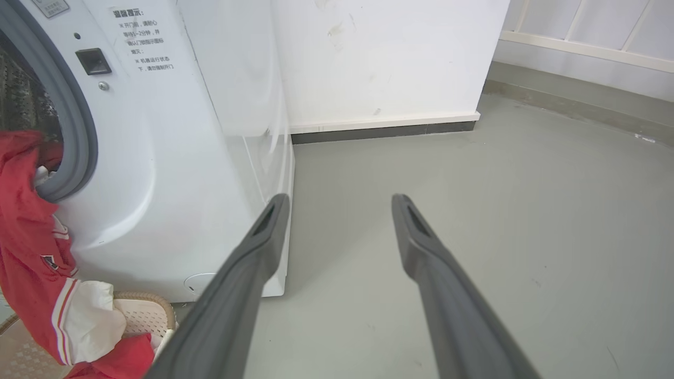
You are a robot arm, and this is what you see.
What is the distance between the camera and the point at (44, 205)? No need to be exact.
Answer:
315 millimetres.
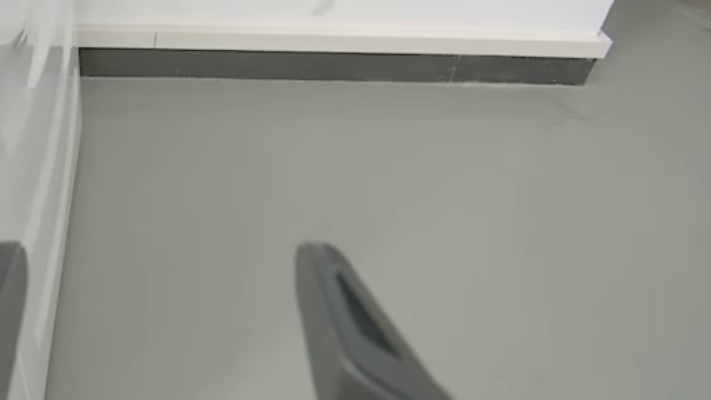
What is the distance between the camera and the point at (356, 327)? No need to be exact.
Answer:
98 millimetres.
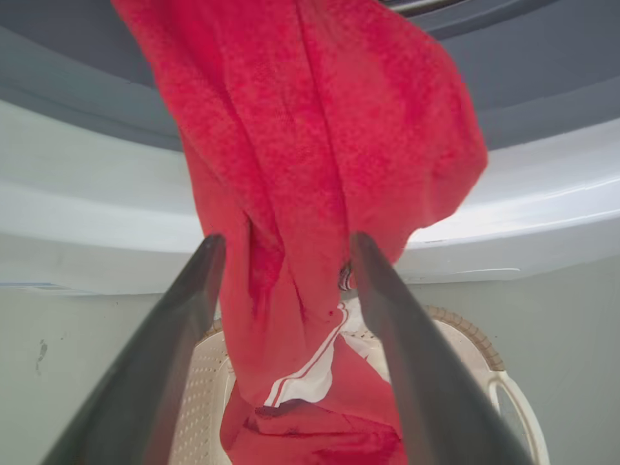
What is the distance between the camera and the point at (544, 311)? No need to be exact.
Answer:
477 millimetres.
